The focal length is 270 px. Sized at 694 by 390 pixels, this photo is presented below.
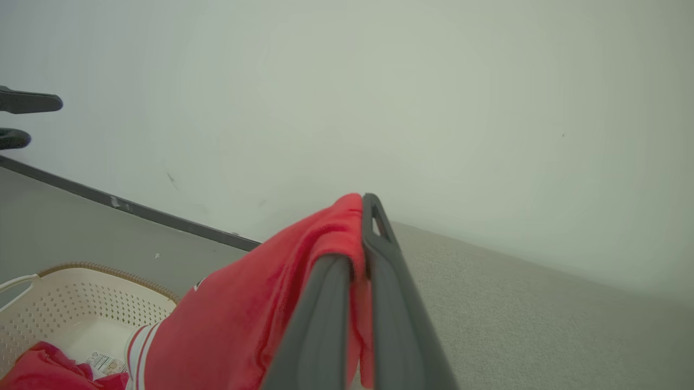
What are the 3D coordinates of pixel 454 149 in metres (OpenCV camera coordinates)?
(0.207, -0.086, 0.520)

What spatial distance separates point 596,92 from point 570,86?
0.042 m

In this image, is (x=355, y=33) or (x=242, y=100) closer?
(x=355, y=33)

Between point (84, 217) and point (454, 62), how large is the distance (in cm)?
99.1

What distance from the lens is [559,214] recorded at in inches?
21.18

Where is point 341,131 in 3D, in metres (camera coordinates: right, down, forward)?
(-0.012, -0.127, 0.547)

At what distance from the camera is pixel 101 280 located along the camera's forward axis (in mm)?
473

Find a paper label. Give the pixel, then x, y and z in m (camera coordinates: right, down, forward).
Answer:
(105,363), at (-0.441, 0.308, 0.458)

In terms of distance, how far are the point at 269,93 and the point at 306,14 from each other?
0.527 feet

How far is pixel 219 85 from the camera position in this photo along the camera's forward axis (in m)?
0.548

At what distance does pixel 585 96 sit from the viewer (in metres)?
0.428

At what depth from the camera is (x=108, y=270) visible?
0.464m

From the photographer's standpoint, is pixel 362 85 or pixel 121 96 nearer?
pixel 362 85

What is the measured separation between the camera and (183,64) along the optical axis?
540 mm

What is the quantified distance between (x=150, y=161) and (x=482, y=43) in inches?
30.86

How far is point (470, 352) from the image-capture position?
0.931ft

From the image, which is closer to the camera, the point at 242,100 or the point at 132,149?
the point at 242,100

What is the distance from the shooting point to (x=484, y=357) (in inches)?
11.08
